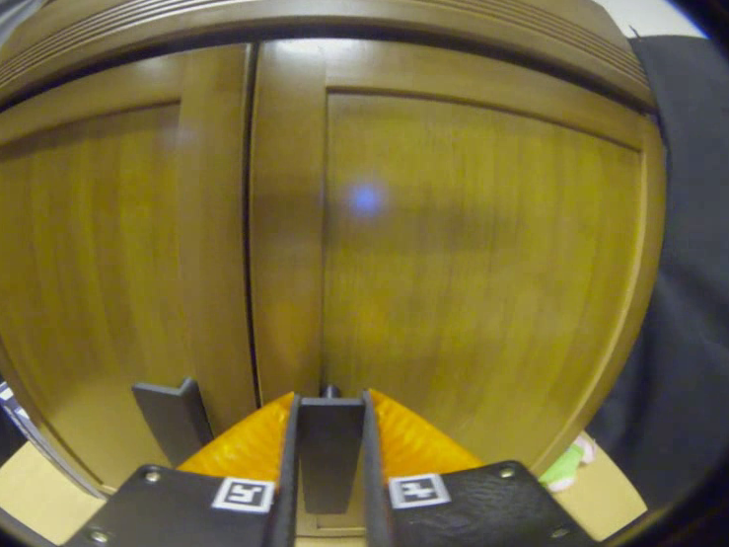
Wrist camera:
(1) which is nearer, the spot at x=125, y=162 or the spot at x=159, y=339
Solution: The spot at x=125, y=162.
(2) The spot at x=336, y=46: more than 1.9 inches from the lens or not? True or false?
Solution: True.
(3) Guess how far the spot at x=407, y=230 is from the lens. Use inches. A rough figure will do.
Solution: 5 inches.
